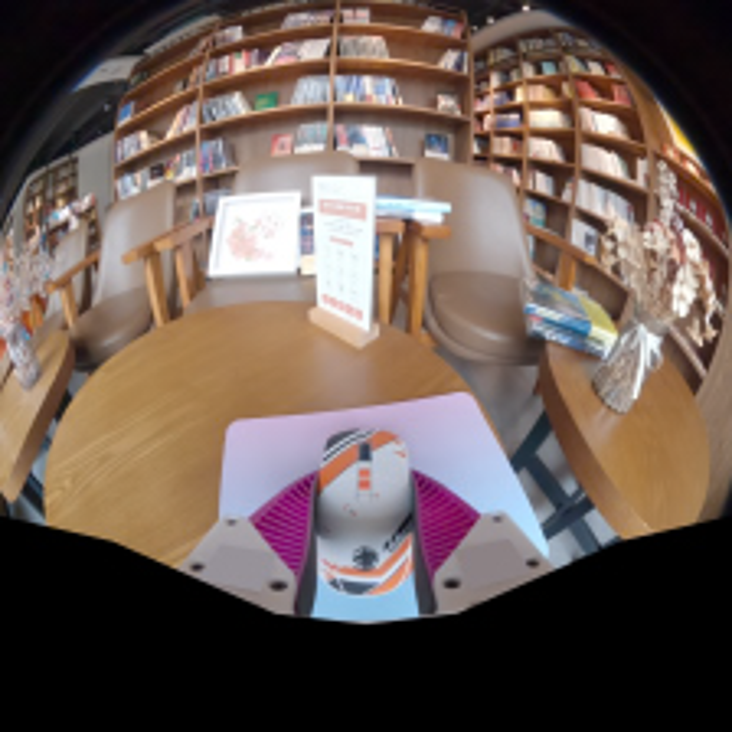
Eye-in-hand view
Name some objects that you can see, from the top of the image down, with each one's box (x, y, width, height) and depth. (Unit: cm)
1. book: [271, 134, 23, 23]; 140.3 cm
2. book: [425, 134, 26, 26]; 137.0 cm
3. brown leather chair: [186, 150, 173, 164]; 77.2 cm
4. brown leather chair: [415, 157, 127, 209]; 72.9 cm
5. white menu sign: [314, 176, 62, 154]; 29.1 cm
6. white framed picture: [209, 193, 92, 85]; 77.3 cm
7. book: [523, 281, 95, 65]; 41.5 cm

